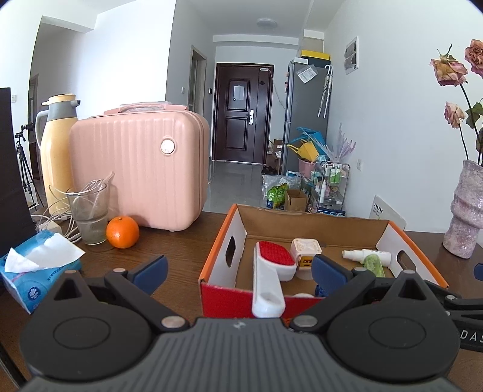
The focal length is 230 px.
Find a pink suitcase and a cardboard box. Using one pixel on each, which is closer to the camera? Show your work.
Pink suitcase: pixel (153, 146), depth ≈ 36.6 cm
Cardboard box: pixel (295, 199), depth ≈ 212.9 cm
Comparison: 36.6 < 212.9
Closer: pink suitcase
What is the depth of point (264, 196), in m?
2.677
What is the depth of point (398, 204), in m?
1.036
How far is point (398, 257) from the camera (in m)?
0.328
